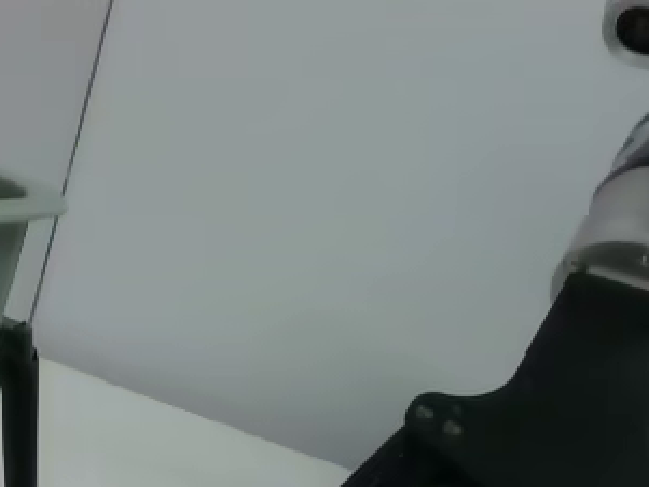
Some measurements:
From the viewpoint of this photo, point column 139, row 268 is 92 cm away.
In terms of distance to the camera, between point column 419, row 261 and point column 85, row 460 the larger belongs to point column 419, row 261.
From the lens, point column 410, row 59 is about 88 cm away.
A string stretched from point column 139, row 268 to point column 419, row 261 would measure 20 cm.
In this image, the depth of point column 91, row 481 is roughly 69 cm.
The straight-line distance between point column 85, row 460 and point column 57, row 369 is 17 cm.
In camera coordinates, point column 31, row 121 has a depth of 85 cm.
